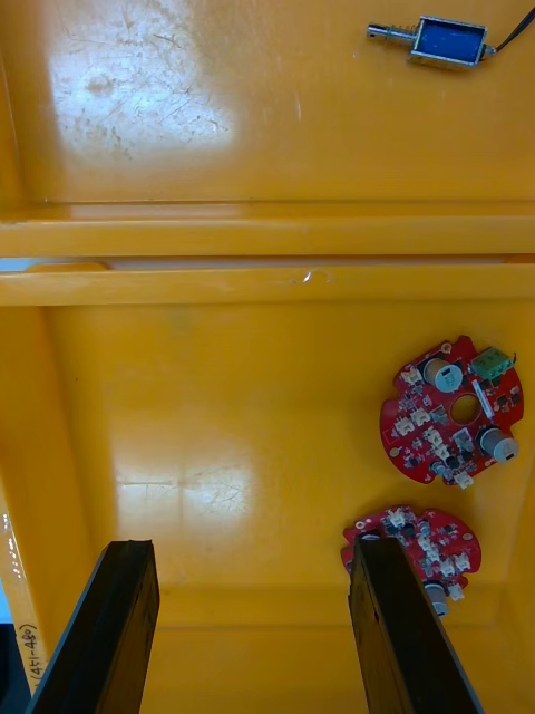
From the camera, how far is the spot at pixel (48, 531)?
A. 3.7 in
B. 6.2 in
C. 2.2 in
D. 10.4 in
D.
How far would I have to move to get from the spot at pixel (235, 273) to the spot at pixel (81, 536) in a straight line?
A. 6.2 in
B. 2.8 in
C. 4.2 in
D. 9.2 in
D.
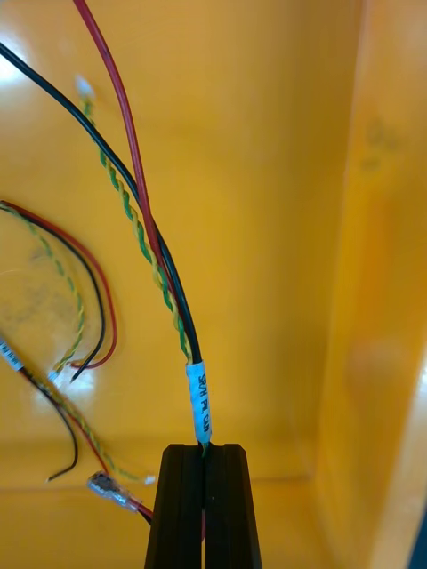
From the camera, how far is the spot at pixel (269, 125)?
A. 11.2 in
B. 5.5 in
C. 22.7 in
B.
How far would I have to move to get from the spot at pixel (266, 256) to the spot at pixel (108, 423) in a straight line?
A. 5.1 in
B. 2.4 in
A.
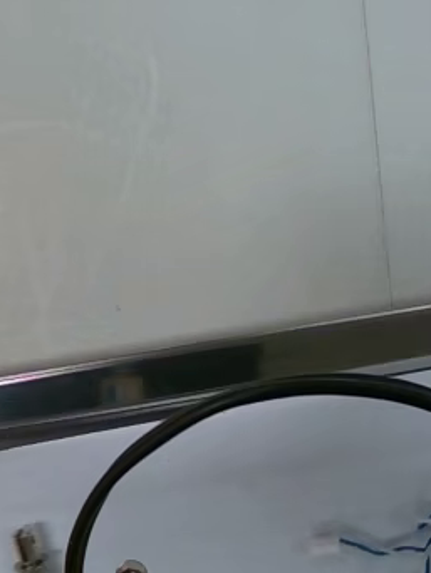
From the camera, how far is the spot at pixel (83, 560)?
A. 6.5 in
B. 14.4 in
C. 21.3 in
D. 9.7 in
A.
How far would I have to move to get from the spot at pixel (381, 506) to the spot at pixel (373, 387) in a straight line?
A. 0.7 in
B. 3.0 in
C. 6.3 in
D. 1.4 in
D.
